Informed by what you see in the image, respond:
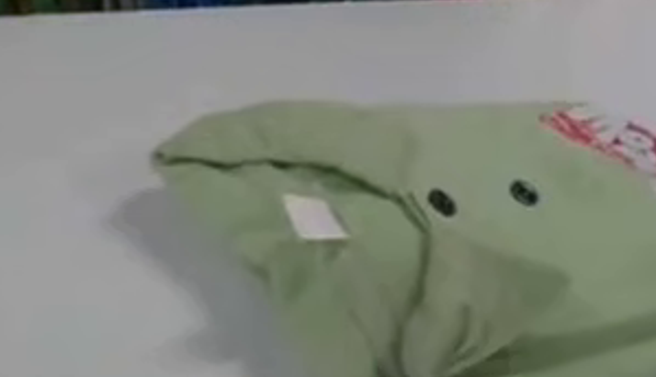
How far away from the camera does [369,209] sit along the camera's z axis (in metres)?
0.310

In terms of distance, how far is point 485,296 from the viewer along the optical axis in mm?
268

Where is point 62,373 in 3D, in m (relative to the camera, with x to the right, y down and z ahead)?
(-0.095, 0.067, 0.265)

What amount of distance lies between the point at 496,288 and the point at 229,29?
32.4 cm

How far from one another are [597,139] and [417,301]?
197mm

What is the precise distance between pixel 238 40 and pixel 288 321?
0.292 metres

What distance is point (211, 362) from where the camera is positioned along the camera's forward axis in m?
0.276

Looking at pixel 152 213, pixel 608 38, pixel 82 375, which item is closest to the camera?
pixel 82 375

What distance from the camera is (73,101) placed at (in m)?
0.420

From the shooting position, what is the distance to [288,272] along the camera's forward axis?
0.281 metres

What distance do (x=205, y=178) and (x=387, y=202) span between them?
0.272ft

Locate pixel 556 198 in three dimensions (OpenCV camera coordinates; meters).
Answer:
(0.113, 0.005, 0.351)

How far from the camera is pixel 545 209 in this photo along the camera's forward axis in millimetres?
341

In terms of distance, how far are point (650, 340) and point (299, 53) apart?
0.310m

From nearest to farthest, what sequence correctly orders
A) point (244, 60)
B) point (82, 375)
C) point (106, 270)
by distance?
point (82, 375) < point (106, 270) < point (244, 60)

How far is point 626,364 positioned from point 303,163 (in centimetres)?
16.4

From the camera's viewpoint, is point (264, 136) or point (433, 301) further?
point (264, 136)

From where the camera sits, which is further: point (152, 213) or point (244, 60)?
point (244, 60)

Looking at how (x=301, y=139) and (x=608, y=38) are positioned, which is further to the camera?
(x=608, y=38)

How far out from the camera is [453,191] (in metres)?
0.334

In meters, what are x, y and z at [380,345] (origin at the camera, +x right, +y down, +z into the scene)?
(0.020, 0.058, 0.265)

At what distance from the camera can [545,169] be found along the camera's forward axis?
14.58 inches

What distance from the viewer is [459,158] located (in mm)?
361
